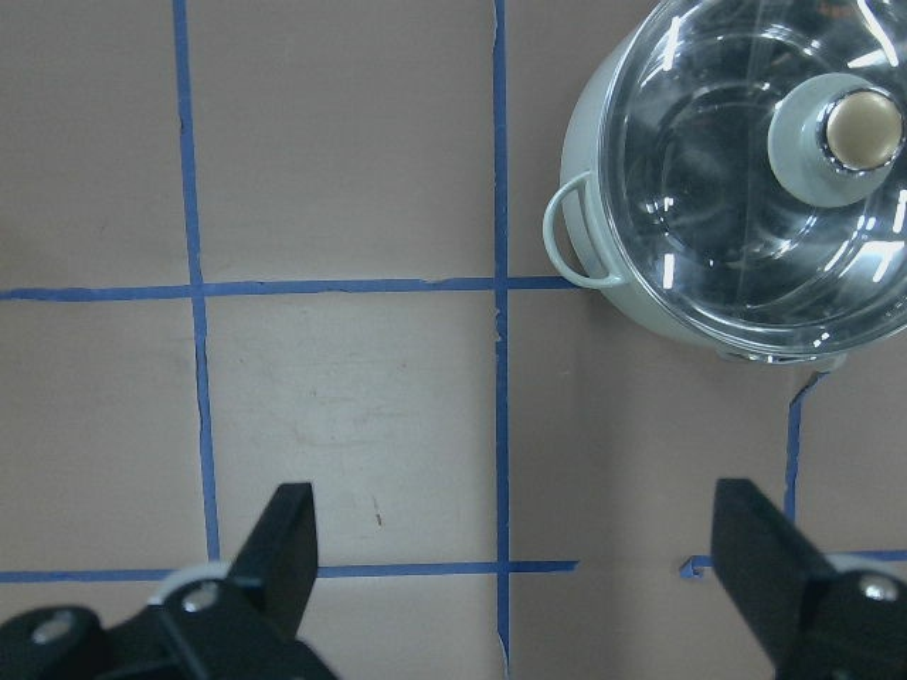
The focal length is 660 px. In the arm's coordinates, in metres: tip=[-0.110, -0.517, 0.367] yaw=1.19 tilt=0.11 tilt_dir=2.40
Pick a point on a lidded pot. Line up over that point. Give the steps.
Lidded pot: pixel (611, 269)
Going straight down, the gripper lands at: (472, 338)
Offset right in the picture ≈ 0.083 m
Offset up in the picture ≈ 0.054 m
Picture right, in the arm's axes = (cos(yaw), sin(yaw)) = (cos(1.19), sin(1.19)) = (0.372, 0.928)
Picture up, in the arm's axes = (-sin(yaw), cos(yaw)) = (-0.928, 0.372)
Move = offset right · picture right + offset up · picture up = 0.083 · (0.372, 0.928) + 0.054 · (-0.928, 0.372) = (-0.019, 0.097) m
Goal = tip + move = (-0.110, -0.517) + (-0.019, 0.097) = (-0.129, -0.420) m
Distance to move = √((-0.019)² + 0.097²) = 0.099 m
Lined up before moving (within 0.02 m)? 0.099 ≥ 0.02, so no
